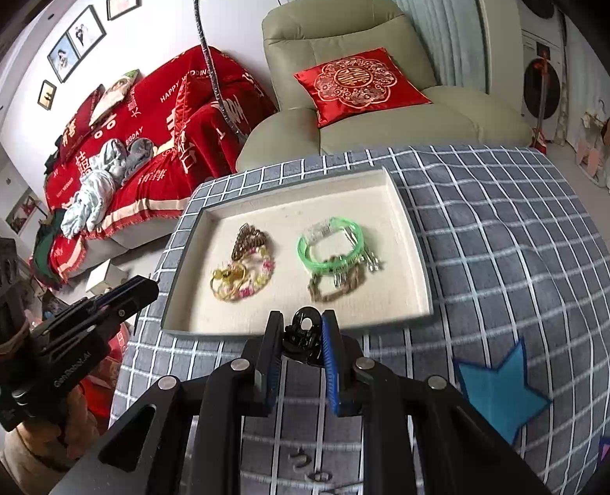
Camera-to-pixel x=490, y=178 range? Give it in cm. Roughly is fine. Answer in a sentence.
The range from the camera to pixel x=490, y=178 is 28 cm.
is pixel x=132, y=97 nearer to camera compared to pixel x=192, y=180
No
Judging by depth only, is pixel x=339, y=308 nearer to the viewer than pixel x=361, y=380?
No
